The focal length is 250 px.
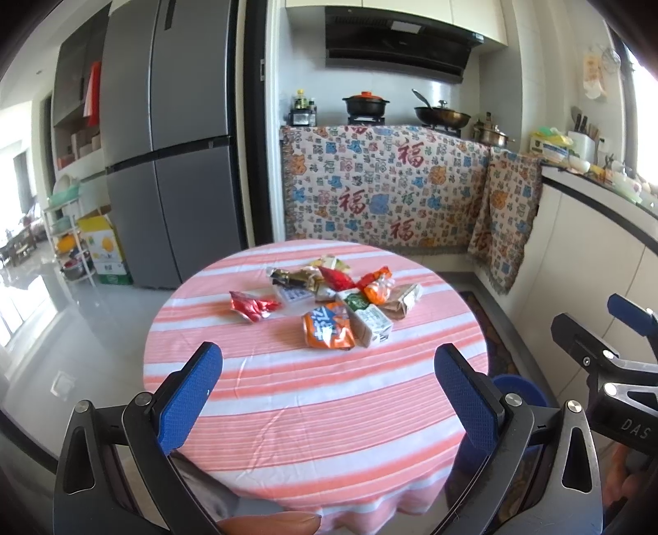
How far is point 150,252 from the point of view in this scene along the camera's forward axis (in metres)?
1.071

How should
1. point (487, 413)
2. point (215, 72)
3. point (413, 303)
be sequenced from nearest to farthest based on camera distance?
1. point (487, 413)
2. point (413, 303)
3. point (215, 72)

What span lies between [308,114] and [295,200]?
0.401 metres

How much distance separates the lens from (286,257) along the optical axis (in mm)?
641

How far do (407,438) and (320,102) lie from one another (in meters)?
1.542

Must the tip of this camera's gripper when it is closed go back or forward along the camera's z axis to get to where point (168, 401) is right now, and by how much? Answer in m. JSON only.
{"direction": "back", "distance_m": 0.068}

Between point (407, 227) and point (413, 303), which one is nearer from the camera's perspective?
point (413, 303)

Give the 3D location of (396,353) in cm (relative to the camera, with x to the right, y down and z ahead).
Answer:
(11.0, 12.9, 37.6)

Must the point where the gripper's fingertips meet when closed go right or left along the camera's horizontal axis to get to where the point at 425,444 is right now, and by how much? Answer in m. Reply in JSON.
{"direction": "right", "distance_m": 0.122}

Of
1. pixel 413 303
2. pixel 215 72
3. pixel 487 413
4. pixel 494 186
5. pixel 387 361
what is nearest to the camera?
pixel 487 413

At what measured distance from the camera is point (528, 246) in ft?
2.623

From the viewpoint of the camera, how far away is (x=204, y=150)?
83.9 cm

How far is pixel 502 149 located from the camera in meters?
0.869

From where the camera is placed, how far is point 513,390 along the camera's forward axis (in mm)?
531

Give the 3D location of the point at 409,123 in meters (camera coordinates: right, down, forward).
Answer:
(0.507, -0.903, 1.300)

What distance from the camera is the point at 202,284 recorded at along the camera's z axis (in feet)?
1.719

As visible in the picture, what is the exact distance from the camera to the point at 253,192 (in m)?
0.945

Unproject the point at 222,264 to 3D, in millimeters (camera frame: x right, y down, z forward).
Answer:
(-264, -19, 606)

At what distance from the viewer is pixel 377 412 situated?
0.951ft

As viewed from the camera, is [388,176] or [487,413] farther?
[388,176]

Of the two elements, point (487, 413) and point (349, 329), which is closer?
point (487, 413)

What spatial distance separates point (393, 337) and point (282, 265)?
319mm

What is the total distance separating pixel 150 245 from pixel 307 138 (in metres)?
0.912

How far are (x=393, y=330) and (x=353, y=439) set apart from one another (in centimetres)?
20.7

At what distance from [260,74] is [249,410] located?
1.003m

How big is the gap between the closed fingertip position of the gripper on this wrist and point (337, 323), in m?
0.270

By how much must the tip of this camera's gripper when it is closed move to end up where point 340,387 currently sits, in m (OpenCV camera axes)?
(0.020, 0.125, 0.195)
